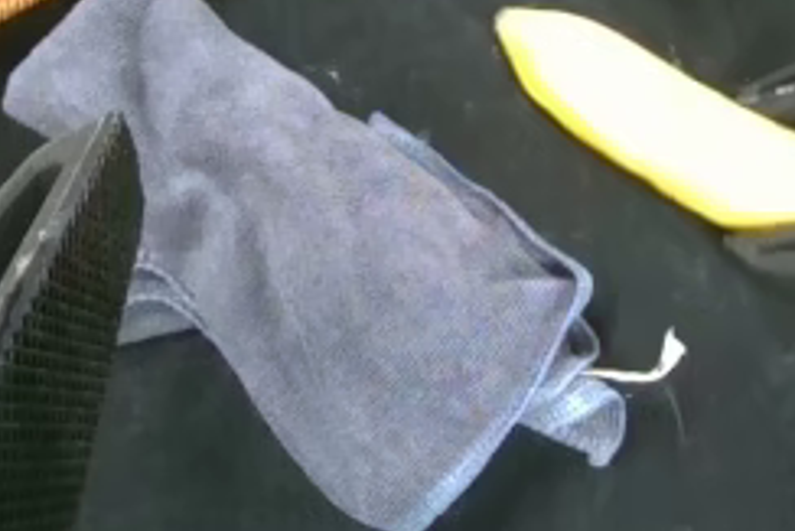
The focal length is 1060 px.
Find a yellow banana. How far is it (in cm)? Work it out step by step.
Position in the image: (757, 174)
Opposite edges: (668, 193), (710, 91)
Apparent size = √((710 - 668)² + (193 - 91)²) = 110 px
Real size ≈ 3.6 cm
Distance from the camera = focal length × real size / apparent size = 1060 × 3.6 / 110 = 34.7 cm
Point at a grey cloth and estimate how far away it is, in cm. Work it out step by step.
Position in the image: (379, 298)
Opposite edges: (33, 53), (511, 426)
Apparent size = √((511 - 33)² + (426 - 53)²) = 606 px
Real size ≈ 15.8 cm
Distance from the camera = focal length × real size / apparent size = 1060 × 15.8 / 606 = 27.6 cm
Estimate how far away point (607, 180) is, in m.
0.352
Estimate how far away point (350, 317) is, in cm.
26.7
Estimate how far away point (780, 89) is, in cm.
35.1
